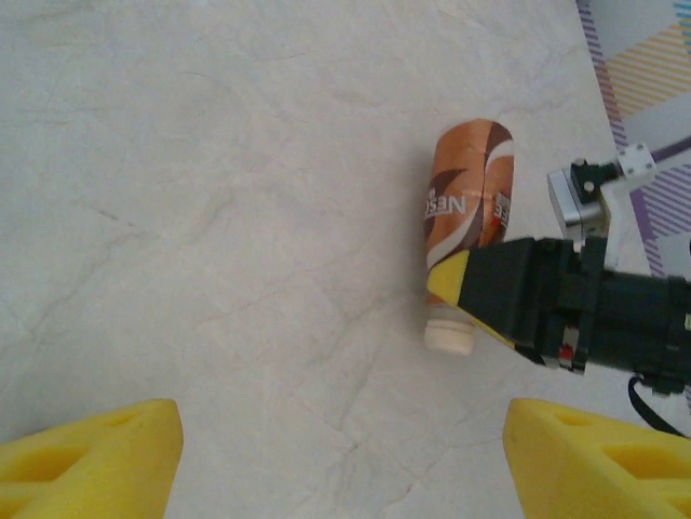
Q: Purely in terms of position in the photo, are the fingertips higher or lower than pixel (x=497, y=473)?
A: higher
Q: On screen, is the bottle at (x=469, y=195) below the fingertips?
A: no
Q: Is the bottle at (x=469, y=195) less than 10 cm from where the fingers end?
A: no
